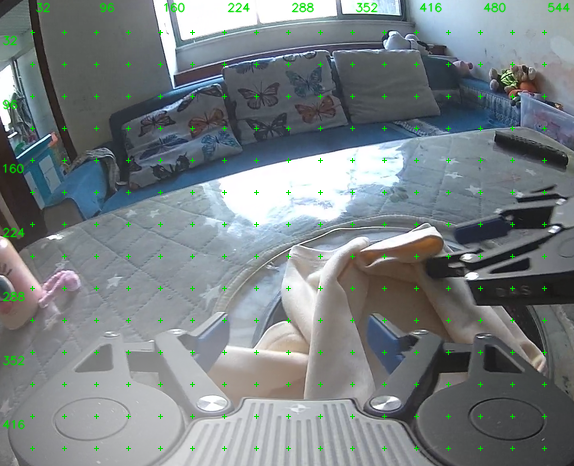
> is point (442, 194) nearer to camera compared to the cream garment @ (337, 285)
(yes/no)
No
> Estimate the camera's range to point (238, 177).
The depth is 17.8in.
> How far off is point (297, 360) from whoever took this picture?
Roughly 6.7in from the viewpoint.
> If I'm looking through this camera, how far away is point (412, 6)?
78.1in, roughly.
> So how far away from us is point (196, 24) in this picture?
Depth: 76.8in.
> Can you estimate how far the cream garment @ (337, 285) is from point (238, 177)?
Around 12.1in, point to point.
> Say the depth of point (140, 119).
57.0in, roughly.
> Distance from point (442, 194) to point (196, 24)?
That's roughly 99.8in.
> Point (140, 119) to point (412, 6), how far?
Straight line: 99.1in.
